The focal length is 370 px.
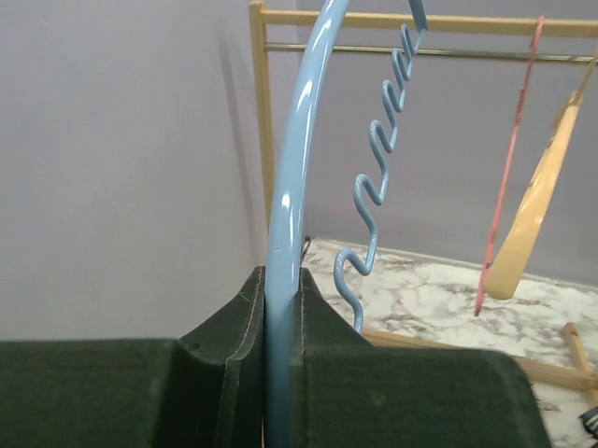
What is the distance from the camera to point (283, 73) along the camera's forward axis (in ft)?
2.158

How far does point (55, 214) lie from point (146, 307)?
0.153m

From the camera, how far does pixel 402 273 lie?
907 mm

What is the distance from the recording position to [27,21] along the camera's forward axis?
0.225 m

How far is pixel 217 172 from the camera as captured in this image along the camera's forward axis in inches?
19.01

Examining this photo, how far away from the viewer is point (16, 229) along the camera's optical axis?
24.2 centimetres

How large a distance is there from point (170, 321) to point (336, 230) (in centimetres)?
62.8

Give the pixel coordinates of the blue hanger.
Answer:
[288,187]

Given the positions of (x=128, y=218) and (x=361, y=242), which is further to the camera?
(x=361, y=242)

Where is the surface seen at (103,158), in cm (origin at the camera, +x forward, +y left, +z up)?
(30.0, 16.4, 5.8)

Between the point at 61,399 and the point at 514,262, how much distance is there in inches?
13.98

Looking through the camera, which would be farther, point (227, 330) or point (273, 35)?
point (273, 35)

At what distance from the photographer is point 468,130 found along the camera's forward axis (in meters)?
0.742

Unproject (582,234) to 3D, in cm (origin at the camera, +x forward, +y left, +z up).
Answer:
(79.9, -62.1, -1.4)

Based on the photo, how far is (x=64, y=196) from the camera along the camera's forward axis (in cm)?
27.1

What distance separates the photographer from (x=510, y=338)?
756 millimetres

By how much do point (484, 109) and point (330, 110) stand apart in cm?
31.1

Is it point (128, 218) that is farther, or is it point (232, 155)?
point (232, 155)
